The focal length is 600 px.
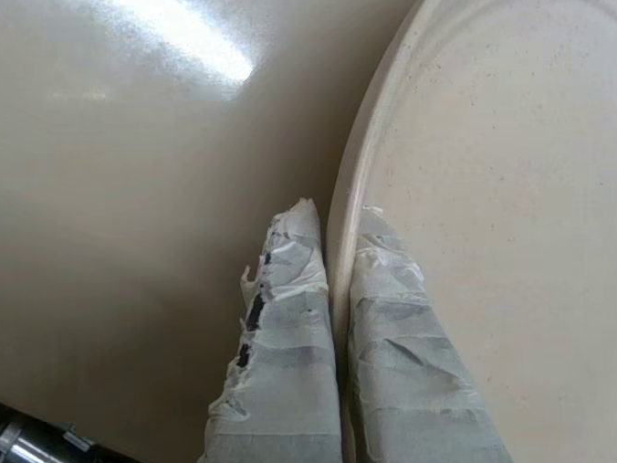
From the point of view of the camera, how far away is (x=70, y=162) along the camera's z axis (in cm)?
14.2

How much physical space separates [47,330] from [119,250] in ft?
0.09

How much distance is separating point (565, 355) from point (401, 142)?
0.10m

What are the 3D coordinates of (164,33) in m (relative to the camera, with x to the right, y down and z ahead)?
(-0.035, -0.048, 0.146)

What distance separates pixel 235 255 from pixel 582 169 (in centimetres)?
11.6

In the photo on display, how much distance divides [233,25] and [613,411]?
178 millimetres

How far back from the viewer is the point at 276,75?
0.16 meters

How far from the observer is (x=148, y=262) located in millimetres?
152

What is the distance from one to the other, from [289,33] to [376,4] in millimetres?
26

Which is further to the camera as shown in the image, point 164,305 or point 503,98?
point 503,98

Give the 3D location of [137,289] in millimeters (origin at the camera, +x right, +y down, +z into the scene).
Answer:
(-44, 15, 152)

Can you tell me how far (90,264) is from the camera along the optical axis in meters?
0.15

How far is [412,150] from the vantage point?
6.57 inches

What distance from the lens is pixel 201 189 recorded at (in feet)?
0.51

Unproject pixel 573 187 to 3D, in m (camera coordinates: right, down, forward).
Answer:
(0.084, -0.014, 0.194)

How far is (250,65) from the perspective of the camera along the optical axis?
0.16m

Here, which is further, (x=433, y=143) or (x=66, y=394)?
(x=433, y=143)

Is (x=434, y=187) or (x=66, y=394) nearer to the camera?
(x=66, y=394)

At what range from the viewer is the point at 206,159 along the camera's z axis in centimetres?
15.4

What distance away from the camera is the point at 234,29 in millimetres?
153

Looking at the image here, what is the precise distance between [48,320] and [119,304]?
17 mm
